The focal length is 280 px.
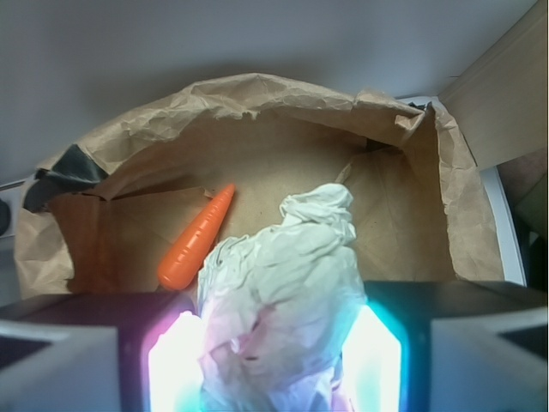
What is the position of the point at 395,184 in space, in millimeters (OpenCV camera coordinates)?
(111, -22, 230)

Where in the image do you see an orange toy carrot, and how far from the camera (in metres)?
[196,239], 0.225 metres

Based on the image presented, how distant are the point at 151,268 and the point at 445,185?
22.0cm

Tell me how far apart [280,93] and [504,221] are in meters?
0.255

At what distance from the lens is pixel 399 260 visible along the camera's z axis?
232 mm

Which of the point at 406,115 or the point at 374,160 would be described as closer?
the point at 406,115

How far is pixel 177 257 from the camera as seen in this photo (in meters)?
0.222

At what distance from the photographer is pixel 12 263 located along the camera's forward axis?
25.5cm

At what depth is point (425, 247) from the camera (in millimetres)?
214

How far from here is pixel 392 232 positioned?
23.4cm

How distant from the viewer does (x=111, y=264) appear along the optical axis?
23.9 centimetres

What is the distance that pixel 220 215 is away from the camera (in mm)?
233

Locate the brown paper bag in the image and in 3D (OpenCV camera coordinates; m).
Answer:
(257,102), at (-0.002, -0.059, 0.154)

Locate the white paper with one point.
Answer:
(284, 291)

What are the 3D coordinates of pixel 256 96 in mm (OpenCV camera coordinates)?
(-2, -62, 153)

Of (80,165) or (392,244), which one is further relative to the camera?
(392,244)

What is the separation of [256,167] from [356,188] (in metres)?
0.088

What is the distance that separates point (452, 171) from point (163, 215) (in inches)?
8.34

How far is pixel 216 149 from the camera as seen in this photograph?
9.36 inches
